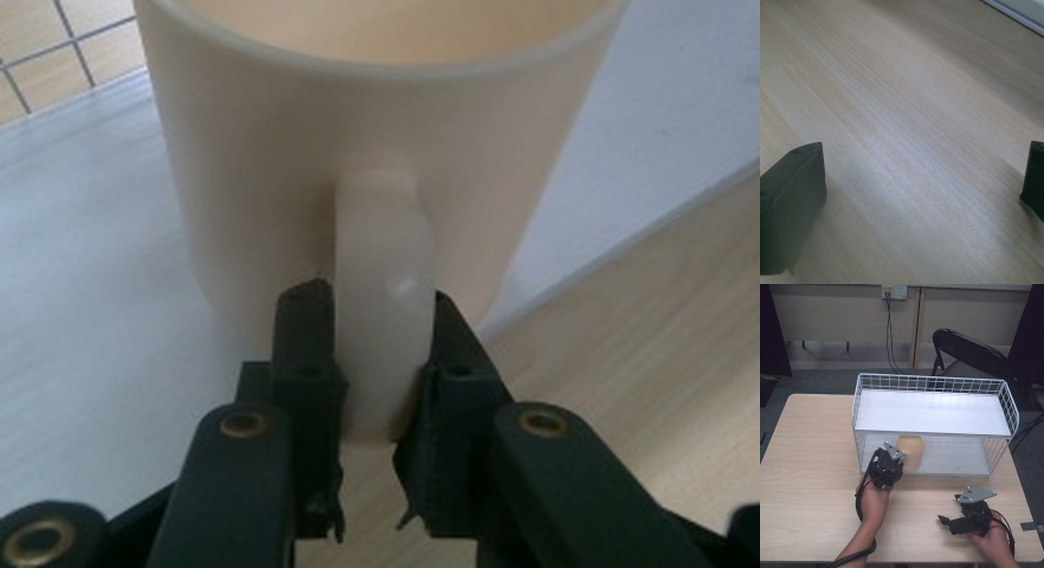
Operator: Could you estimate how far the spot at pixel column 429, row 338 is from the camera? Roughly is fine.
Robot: It's 81 millimeters away.
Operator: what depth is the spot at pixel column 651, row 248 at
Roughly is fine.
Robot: 202 millimeters, roughly.
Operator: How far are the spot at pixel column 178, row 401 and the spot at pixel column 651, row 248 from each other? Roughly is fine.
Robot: That's roughly 154 millimeters.
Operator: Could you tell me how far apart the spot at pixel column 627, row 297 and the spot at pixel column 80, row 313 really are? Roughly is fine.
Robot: 163 millimeters
